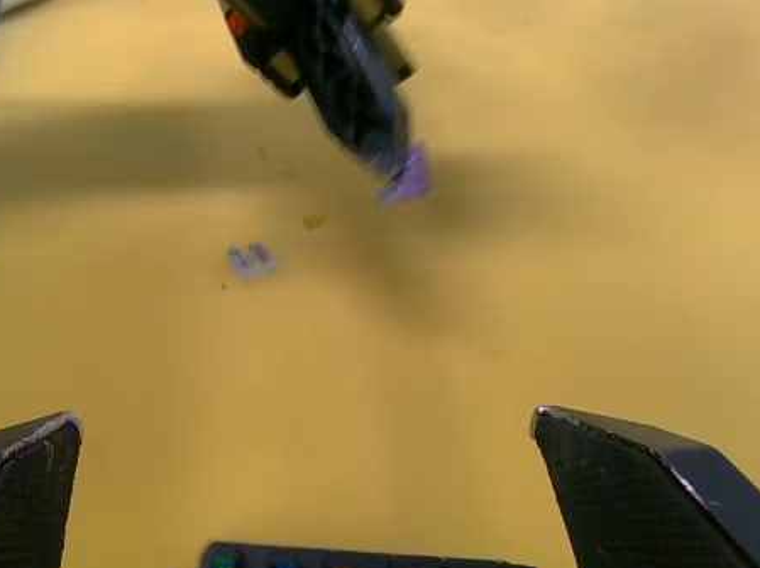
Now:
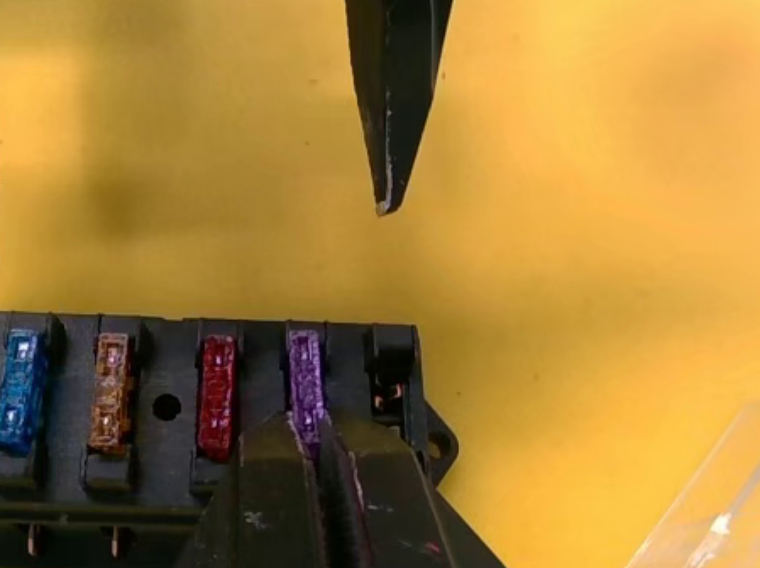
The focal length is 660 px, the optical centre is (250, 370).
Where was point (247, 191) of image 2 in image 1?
[381, 453]
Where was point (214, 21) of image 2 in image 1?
[350, 325]
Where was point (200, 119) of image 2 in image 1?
[344, 397]
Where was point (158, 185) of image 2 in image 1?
[317, 445]
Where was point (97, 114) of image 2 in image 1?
[271, 391]
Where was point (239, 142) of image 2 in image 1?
[373, 416]
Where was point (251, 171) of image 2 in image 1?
[383, 437]
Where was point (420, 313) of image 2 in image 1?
[514, 551]
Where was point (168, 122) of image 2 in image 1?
[322, 399]
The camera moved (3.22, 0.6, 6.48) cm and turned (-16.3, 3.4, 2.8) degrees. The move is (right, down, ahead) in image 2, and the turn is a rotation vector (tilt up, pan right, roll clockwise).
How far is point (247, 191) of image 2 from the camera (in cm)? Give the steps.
Match in image 1: (381, 453)
Lens distortion: small
Corrected for the turn = (381, 453) rotated by (16.3, -3.4, -2.8) degrees = (340, 258)
Disparity in x = 340 − 247 = 93 px
Pixels from centre = 340 − 250 = 90 px
Depth = (focal length × move right − pixels from centre × move ahead) ÷ disparity = (660 × 3.22 − 90 × 6.48) ÷ 93 = (2125.2 − 583.2) ÷ 93 = 1542 ÷ 93 = 16.6 cm
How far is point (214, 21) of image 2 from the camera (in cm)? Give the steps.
Match in image 1: (350, 325)
Lens distortion: small
Corrected for the turn = (350, 325) rotated by (16.3, -3.4, -2.8) degrees = (308, 124)
Disparity in y = 124 − 21 = 103 px
Pixels from centre = 124 − 370 = -246 px
Depth = (focal length × move down − pixels from centre × move ahead) ÷ disparity = (660 × 0.6 − (-246) × 6.48) ÷ 103 = (396 − (-1594.08)) ÷ 103 = 1990.08 ÷ 103 = 19.3 cm
